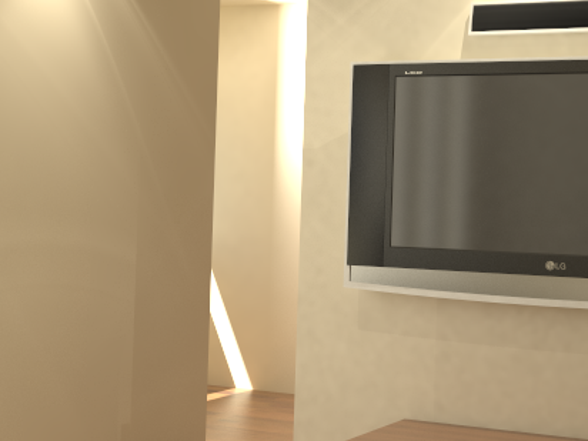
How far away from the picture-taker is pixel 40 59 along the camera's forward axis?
4.55 m

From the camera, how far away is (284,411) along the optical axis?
7382 mm

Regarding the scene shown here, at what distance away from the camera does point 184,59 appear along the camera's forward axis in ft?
17.8

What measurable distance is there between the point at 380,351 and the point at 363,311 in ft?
0.48

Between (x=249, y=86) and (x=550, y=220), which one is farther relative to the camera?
(x=249, y=86)

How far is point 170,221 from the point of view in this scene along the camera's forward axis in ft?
17.7

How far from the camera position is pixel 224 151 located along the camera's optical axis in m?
8.32

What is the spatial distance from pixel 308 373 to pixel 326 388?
0.27 feet

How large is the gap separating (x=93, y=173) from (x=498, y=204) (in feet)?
5.45

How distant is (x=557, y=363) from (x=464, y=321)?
331 millimetres

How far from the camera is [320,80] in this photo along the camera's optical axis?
442 centimetres

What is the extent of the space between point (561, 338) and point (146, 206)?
1916 mm

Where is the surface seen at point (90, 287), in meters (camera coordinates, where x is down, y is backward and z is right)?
(0.26, -4.88, -0.78)

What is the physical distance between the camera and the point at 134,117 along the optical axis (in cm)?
511

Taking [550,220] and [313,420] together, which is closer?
[550,220]

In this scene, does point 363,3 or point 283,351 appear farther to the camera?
point 283,351

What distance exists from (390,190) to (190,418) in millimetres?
1880

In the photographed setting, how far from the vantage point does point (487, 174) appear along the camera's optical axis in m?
4.03

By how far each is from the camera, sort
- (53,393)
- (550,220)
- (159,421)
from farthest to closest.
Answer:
(159,421) > (53,393) > (550,220)

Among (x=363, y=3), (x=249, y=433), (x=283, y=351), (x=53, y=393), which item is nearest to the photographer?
(x=363, y=3)

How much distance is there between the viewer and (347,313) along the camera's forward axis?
4.38 meters

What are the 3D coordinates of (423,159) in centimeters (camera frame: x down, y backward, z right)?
(-20, -413, 42)

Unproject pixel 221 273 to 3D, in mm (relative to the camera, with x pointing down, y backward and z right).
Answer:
(346, -8323, -474)
